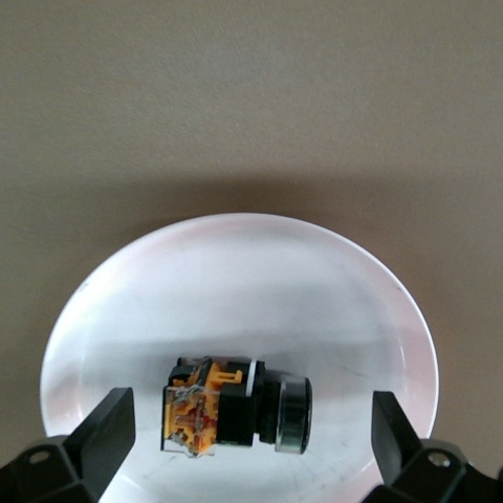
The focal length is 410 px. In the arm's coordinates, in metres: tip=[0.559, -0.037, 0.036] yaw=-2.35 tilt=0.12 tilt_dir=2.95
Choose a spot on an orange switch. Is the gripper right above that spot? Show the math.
Orange switch: at (237, 405)
Spot straight below the gripper: (256, 366)
Offset right in the image ≈ -0.009 m
Offset up in the image ≈ -0.010 m
Image right, in the arm's axes = (cos(yaw), sin(yaw)) = (cos(-2.35), sin(-2.35)) = (-0.703, -0.711)
Image up, in the arm's axes = (-sin(yaw), cos(yaw)) = (0.711, -0.703)
Move = offset right × image right + offset up × image up = -0.009 × (-0.703, -0.711) + (-0.010) × (0.711, -0.703) = (-0.001, 0.013) m
Target = tip + move = (0.559, -0.037) + (-0.001, 0.013) = (0.558, -0.024) m
Length of the move = √((-0.001)² + 0.013²) = 0.013 m
Lined up (within 0.02 m)? 0.013 < 0.02, so yes
